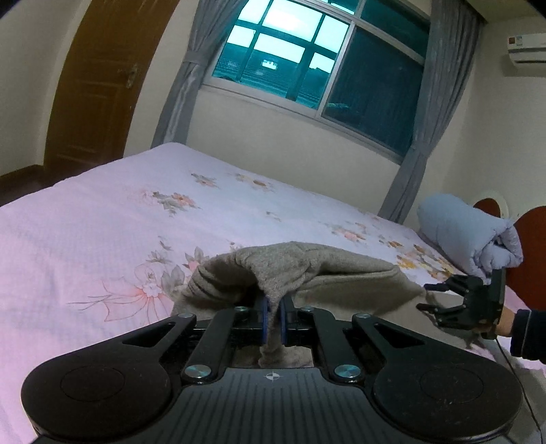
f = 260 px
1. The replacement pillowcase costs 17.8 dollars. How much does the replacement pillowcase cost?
The replacement pillowcase costs 17.8 dollars.
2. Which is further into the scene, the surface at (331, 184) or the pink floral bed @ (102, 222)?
surface at (331, 184)
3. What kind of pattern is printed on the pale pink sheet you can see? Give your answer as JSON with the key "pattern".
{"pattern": "floral"}
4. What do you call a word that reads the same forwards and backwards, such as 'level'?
A palindrome
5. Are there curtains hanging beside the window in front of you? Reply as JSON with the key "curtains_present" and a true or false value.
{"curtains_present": true}
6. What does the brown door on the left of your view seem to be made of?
The brown door seems to be made of wood.
